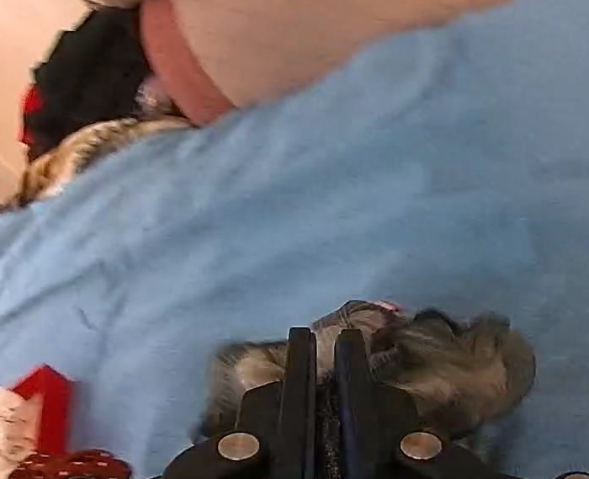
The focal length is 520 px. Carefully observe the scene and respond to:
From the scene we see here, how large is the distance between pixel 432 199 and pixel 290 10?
0.322 m

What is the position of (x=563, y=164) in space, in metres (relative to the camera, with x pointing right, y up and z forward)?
(0.140, 0.038, 0.242)

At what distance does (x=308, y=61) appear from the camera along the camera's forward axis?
1.745 ft

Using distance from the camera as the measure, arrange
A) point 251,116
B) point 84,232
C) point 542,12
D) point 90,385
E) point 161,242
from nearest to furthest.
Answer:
point 542,12, point 90,385, point 161,242, point 251,116, point 84,232

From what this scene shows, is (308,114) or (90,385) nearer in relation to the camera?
(90,385)

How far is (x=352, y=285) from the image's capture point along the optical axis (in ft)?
0.927

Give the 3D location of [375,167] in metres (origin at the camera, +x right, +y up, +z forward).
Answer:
(0.053, 0.047, 0.334)

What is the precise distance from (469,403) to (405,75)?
0.333m

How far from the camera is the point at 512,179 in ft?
0.841

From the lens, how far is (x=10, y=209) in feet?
2.609

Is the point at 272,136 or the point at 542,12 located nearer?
the point at 542,12

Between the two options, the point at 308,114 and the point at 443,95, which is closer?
the point at 443,95

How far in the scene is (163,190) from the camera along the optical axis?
0.550 meters

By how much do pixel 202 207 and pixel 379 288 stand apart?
214 mm

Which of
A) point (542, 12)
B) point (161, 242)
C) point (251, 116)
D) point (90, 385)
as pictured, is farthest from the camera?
point (251, 116)

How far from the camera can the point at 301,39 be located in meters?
0.520

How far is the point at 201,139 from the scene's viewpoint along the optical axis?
1.922 feet

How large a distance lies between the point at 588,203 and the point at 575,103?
8.4 centimetres

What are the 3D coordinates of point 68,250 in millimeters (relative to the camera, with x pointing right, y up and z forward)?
(-283, -16, 604)

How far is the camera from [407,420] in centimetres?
8.5

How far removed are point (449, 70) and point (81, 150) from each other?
0.560 m

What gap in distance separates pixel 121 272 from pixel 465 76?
1.139 feet

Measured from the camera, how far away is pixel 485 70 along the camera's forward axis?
1.109ft
